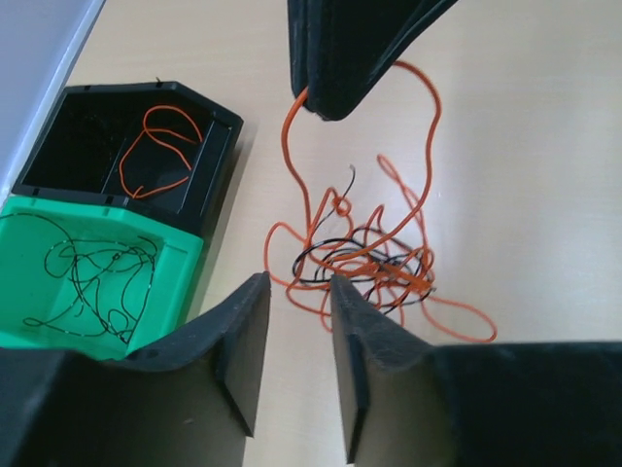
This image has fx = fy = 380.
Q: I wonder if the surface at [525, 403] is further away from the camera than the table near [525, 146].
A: Nope
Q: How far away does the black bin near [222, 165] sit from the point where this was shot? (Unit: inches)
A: Approximately 13.3 in
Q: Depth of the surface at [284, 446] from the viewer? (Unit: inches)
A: Approximately 10.6 in
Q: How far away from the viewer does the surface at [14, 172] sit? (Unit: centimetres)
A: Approximately 49.9 cm
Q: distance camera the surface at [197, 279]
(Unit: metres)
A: Approximately 0.340 m
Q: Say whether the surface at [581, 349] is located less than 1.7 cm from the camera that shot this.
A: Nope
